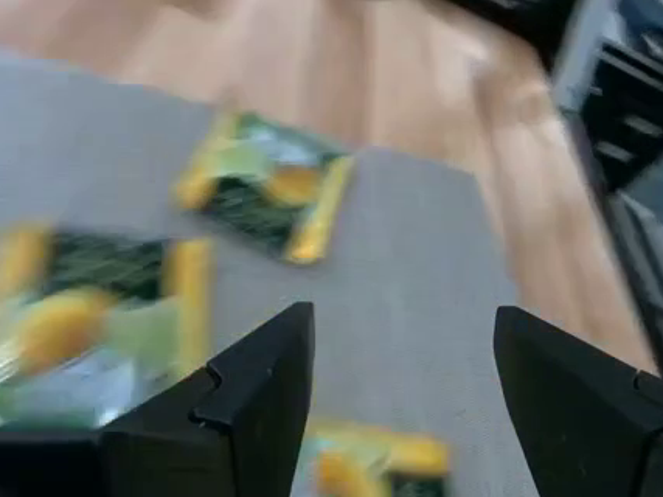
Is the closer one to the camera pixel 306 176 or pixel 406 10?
pixel 306 176

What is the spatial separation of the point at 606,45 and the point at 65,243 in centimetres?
54.9

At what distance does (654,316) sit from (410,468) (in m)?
0.218

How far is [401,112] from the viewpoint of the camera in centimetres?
32.6

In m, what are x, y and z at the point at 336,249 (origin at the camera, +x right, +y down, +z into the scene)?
(0.003, 0.000, 0.234)

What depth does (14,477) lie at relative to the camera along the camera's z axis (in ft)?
0.118

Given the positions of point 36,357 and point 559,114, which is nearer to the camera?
point 36,357

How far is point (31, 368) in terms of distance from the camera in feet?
0.520

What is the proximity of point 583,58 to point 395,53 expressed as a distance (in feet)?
0.636

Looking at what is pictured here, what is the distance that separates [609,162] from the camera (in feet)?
1.947

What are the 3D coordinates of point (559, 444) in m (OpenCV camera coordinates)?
(0.036, 0.031, 0.077)

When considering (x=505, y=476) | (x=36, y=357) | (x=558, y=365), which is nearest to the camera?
(x=558, y=365)

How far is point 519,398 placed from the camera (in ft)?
0.296

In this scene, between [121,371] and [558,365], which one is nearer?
[558,365]

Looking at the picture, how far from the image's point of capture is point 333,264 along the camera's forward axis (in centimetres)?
22.8

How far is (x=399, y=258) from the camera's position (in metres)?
0.247

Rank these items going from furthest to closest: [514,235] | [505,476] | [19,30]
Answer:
[514,235], [19,30], [505,476]

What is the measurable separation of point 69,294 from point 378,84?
235 millimetres

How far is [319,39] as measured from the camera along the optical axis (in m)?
0.338

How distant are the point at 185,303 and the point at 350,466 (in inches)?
3.28

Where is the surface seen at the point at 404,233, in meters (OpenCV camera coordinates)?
(0.038, -0.008, 0.259)

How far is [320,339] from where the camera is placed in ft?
0.665

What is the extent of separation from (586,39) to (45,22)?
419 millimetres
